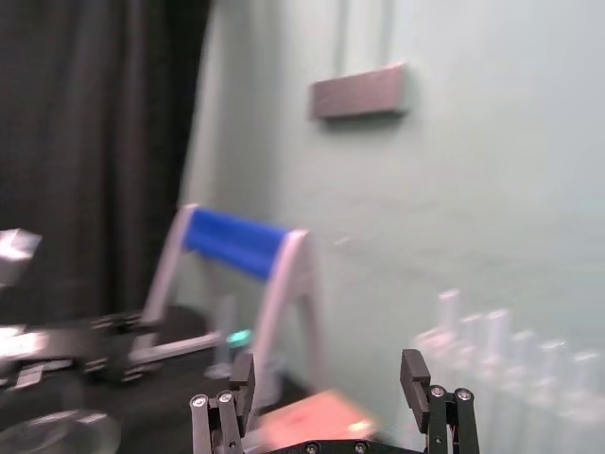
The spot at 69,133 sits 106.4 cm from the camera.
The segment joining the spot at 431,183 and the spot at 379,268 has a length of 21.8 cm.
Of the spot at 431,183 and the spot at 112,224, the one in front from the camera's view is the spot at 431,183.
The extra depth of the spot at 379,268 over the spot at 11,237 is 47.6 cm.
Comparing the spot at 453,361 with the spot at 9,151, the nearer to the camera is the spot at 453,361.
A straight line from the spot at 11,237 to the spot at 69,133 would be 86.7 cm long.
